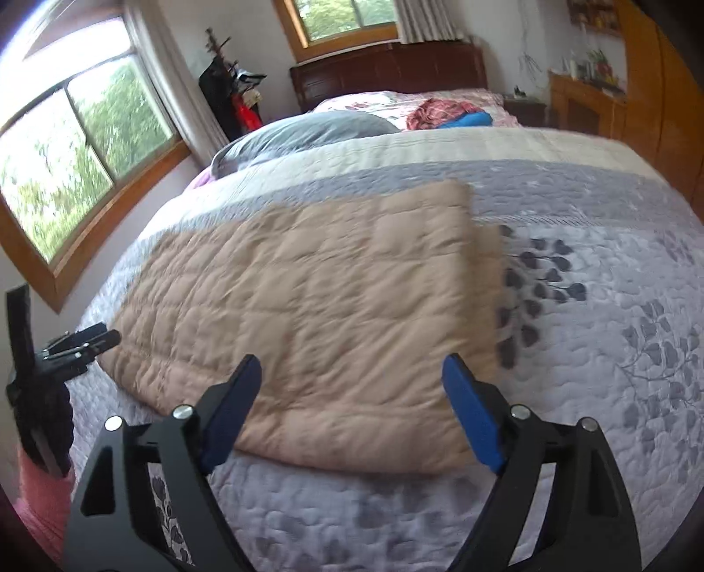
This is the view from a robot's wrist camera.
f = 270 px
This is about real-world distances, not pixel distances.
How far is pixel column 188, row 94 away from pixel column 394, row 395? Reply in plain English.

86.3 in or so.

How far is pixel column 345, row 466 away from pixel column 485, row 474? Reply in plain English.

3.6 in or so.

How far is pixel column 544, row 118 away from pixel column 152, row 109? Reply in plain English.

125.3 in or so.

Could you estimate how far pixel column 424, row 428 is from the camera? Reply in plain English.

Close to 5.3 in.

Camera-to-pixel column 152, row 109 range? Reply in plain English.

Somewhere near 49.5 in.

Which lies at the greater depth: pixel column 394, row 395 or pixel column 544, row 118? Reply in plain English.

Pixel column 544, row 118 is deeper.

